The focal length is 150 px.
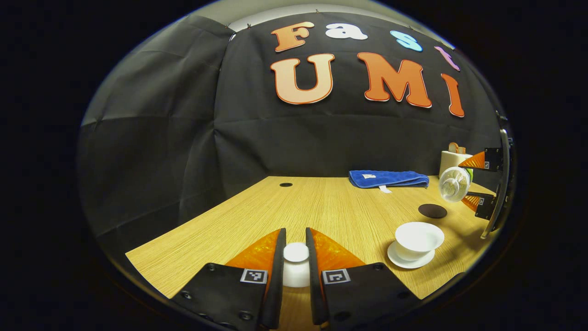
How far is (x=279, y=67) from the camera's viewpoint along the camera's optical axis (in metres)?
0.591

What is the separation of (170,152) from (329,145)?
0.704 meters

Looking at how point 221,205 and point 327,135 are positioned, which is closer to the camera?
point 221,205

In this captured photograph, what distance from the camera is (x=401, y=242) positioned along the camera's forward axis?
14.6cm

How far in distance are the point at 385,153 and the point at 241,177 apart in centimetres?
74.6

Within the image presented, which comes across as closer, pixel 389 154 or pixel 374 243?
pixel 374 243

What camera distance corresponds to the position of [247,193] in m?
0.540

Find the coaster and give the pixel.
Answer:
(432, 211)

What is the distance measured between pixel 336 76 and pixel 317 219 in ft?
2.261

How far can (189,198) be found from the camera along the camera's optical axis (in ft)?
1.655

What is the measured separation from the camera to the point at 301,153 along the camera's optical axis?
0.729m

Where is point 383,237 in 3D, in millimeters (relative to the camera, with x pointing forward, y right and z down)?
(238, 188, 168)

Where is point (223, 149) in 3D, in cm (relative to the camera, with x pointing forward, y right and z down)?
(69.1, -36.9, -11.0)

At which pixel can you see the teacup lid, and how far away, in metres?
[296, 252], 0.099 metres

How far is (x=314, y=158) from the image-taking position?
724 mm

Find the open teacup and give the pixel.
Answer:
(419, 239)

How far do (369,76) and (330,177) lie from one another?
2.040 feet

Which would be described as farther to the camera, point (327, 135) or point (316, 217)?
point (327, 135)

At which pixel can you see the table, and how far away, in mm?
(321, 207), 426 mm

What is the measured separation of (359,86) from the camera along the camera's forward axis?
21.18 inches

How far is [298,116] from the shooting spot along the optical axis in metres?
0.669
